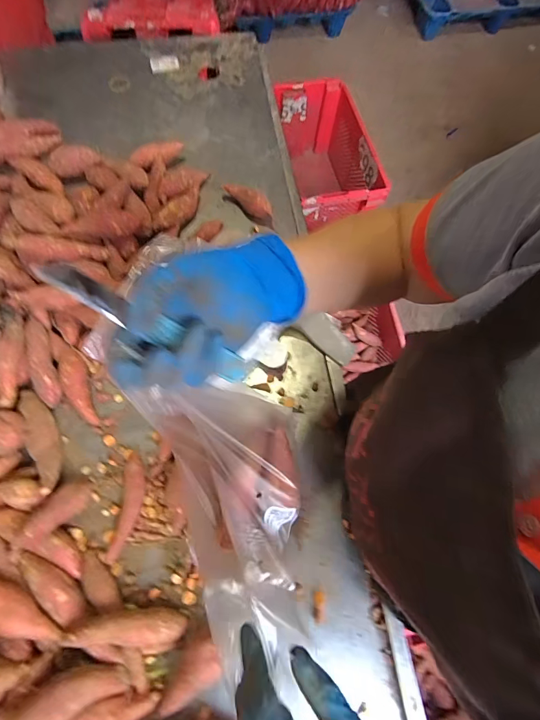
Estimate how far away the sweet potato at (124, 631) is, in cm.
44.0
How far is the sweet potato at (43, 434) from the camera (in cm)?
51.7
